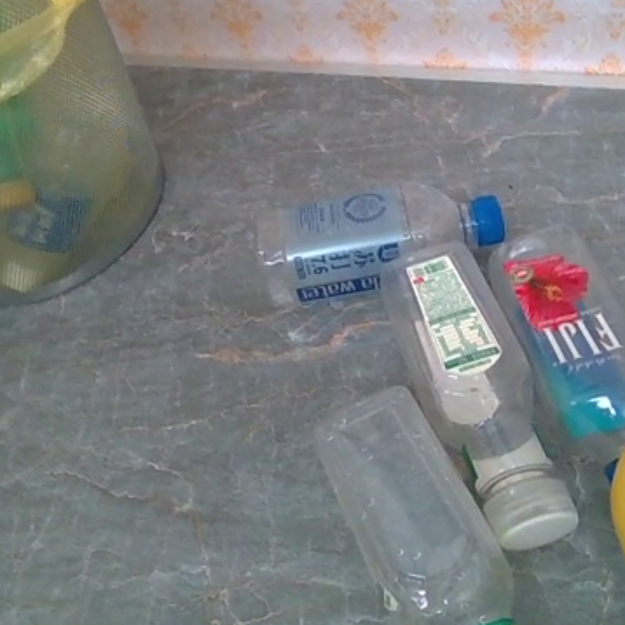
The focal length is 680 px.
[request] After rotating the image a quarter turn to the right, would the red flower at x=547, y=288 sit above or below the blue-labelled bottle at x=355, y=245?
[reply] below
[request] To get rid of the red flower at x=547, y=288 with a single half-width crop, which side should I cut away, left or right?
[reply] right
